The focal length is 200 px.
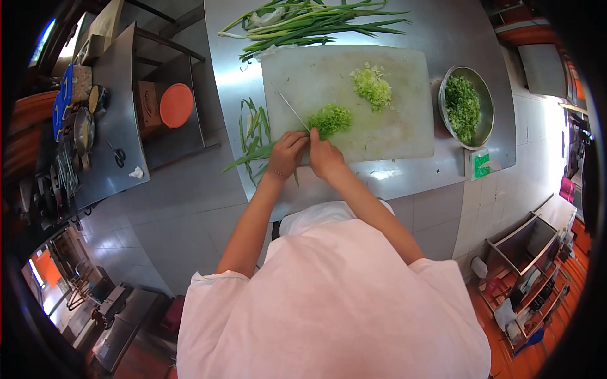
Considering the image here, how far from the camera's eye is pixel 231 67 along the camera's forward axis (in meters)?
0.450

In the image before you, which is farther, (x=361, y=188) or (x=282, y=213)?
(x=282, y=213)

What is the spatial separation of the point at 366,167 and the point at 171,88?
1.337 meters

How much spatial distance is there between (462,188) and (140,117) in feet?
9.023

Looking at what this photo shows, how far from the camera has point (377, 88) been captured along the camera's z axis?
423 millimetres

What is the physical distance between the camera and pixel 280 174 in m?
0.459

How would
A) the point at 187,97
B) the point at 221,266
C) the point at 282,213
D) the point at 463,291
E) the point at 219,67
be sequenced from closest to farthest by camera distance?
the point at 463,291 < the point at 221,266 < the point at 219,67 < the point at 282,213 < the point at 187,97

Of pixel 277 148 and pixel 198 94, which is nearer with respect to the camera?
pixel 277 148

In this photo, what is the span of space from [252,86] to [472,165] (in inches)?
28.93

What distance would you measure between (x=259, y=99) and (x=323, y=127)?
19.1 cm

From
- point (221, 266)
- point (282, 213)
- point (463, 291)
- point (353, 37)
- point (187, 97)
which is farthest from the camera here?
point (187, 97)

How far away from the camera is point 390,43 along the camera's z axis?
0.400 metres

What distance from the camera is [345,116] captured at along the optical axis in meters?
0.463

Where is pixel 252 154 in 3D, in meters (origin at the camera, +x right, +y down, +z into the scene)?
(-0.134, -0.095, 0.522)

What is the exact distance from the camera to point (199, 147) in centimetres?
120.3

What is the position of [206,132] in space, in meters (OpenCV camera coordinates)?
(-0.630, -0.377, 1.137)

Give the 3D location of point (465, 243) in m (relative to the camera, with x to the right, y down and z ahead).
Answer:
(1.991, 0.657, 1.669)

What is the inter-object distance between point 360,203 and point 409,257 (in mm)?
145

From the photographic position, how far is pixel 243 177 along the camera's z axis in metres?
0.553

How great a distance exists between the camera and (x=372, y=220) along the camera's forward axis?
347 mm

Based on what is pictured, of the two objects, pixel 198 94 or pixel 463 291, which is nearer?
pixel 463 291

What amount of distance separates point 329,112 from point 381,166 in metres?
0.215

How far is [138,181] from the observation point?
598 millimetres
